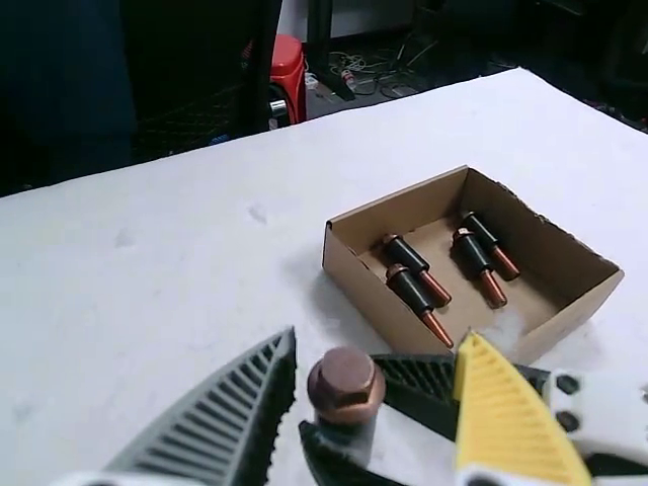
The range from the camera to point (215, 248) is 38 centimetres.
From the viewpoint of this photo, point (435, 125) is 56 centimetres away.
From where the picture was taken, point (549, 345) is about 32 centimetres away.
